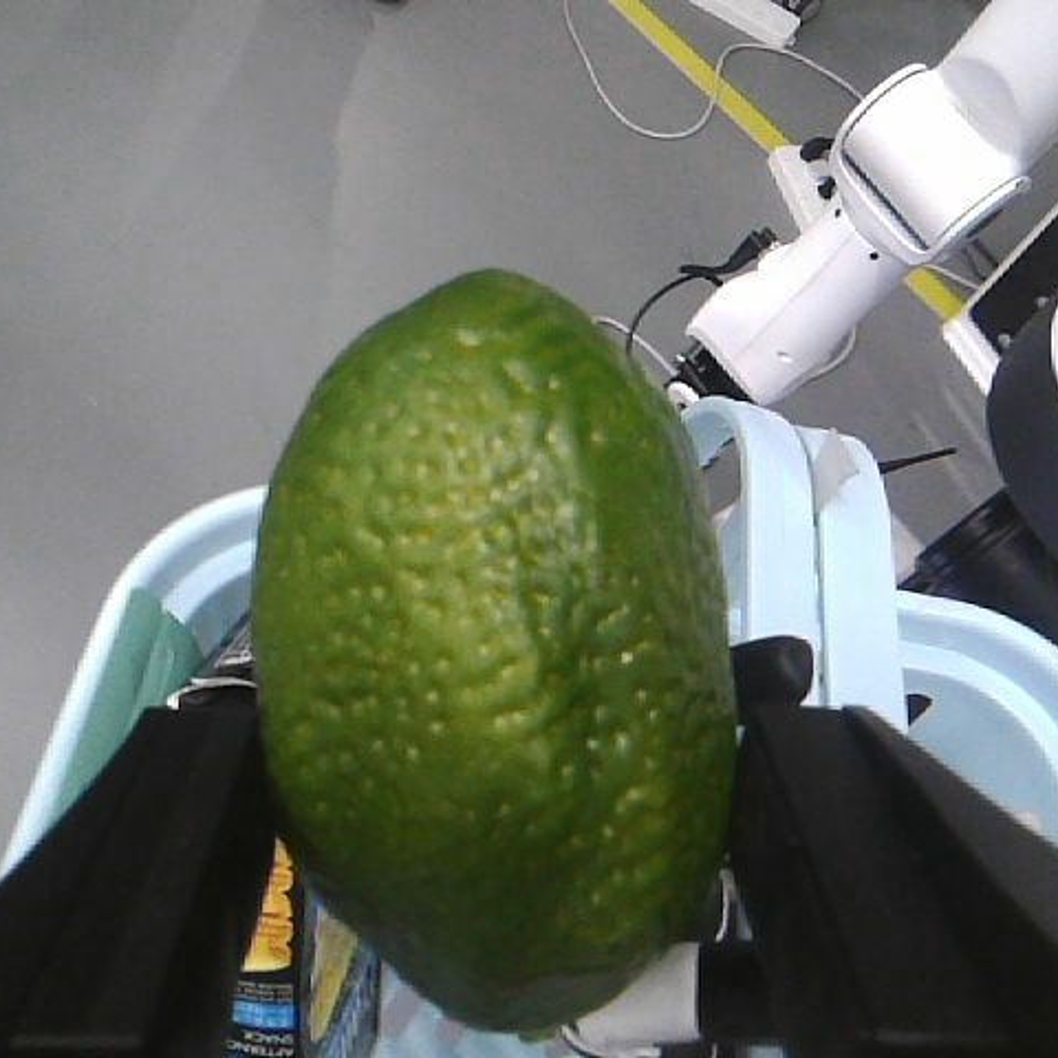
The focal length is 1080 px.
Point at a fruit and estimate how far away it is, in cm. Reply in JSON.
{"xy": [490, 640], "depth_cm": 9.5}
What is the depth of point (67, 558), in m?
1.299
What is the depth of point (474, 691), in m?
0.095
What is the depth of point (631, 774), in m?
0.099
